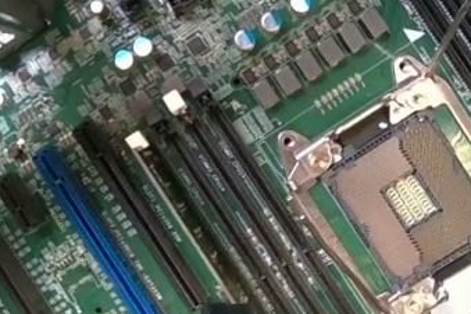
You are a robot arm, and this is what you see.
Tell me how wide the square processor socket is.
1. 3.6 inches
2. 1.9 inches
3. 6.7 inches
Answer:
2
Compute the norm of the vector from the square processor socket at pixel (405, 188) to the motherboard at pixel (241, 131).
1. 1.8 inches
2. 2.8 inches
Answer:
2
